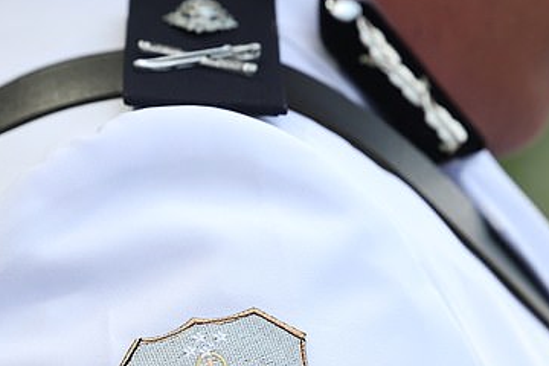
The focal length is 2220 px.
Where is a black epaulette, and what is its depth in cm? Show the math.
Location: (203, 46)
Edge pixels: (127, 29), (279, 64)
Size in pixels = √((279 − 127)² + (64 − 29)²) = 156 px
Physical size ≈ 6.4 cm
Distance = focal length × physical size / size in pixels = 2220 × 6.4 / 156 = 91.1 cm
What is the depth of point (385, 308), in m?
0.825
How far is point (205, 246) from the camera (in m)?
0.813
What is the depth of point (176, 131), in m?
0.840
